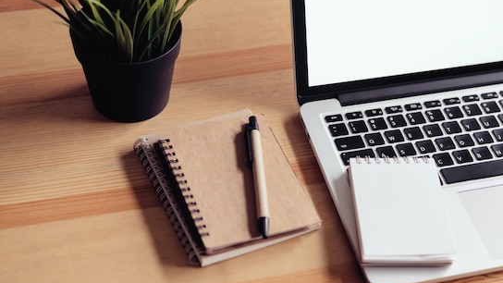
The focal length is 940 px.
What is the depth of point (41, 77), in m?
1.024
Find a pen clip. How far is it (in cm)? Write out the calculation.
Position in the image: (249, 138)
Opposite edges: (250, 166), (251, 116)
Size in the image = √((251 - 250)² + (166 - 116)²) = 50 px
Physical size ≈ 5.0 cm
Depth = focal length · physical size / size in the image = 940 · 5.0 / 50 = 94.0 cm
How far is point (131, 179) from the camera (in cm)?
93.0
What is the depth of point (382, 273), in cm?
85.2
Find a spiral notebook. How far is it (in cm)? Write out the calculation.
Position in the image: (223, 188)
Opposite edges: (138, 140), (302, 234)
Size in the image = √((302 - 138)² + (234 - 140)²) = 189 px
Physical size ≈ 18.0 cm
Depth = focal length · physical size / size in the image = 940 · 18.0 / 189 = 89.5 cm
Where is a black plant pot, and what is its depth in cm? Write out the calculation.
Position in the image: (129, 83)
Opposite edges: (87, 83), (171, 81)
Size in the image = √((171 - 87)² + (83 - 81)²) = 84 px
Physical size ≈ 8.4 cm
Depth = focal length · physical size / size in the image = 940 · 8.4 / 84 = 94.0 cm
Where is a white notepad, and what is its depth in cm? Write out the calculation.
Position in the image: (400, 212)
Opposite edges: (372, 158), (428, 264)
Size in the image = √((428 - 372)² + (264 - 158)²) = 120 px
Physical size ≈ 11.2 cm
Depth = focal length · physical size / size in the image = 940 · 11.2 / 120 = 87.7 cm
